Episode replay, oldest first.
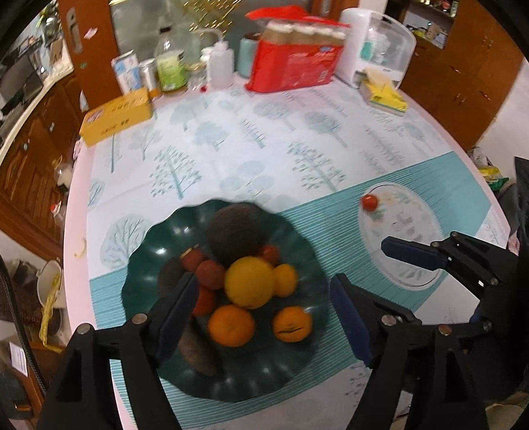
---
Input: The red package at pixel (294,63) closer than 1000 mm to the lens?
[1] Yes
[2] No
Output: [1]
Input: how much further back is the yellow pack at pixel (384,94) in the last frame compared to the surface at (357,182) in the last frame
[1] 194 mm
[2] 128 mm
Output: [2]
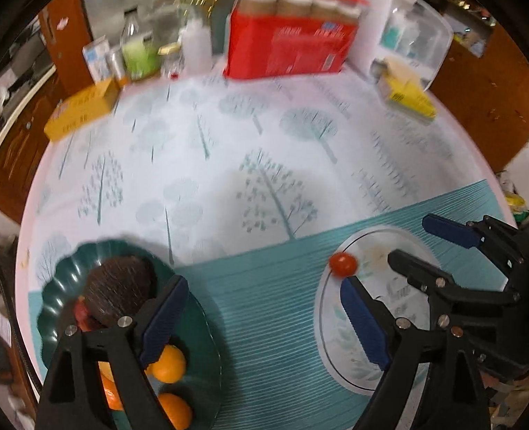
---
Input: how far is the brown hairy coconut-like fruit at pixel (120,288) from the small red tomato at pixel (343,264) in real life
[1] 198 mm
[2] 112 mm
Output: [1]
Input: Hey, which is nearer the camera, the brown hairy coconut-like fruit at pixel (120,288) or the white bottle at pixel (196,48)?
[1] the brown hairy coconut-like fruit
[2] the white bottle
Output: [1]
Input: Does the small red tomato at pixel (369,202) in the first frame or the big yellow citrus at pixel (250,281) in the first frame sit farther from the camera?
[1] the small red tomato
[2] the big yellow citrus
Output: [1]
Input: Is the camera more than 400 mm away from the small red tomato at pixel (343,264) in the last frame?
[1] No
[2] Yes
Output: [1]
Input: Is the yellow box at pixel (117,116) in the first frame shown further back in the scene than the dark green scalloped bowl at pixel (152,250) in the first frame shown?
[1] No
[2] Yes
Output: [2]
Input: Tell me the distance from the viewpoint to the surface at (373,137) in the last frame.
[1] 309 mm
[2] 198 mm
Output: [1]
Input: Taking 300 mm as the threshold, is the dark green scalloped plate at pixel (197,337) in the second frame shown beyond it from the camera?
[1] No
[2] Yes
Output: [1]
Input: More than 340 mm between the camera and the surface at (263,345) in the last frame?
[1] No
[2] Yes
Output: [1]
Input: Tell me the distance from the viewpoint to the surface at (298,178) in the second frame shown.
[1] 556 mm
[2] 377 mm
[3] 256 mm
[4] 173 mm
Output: [3]
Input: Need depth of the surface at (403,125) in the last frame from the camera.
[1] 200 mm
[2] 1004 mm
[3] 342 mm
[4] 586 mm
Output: [3]
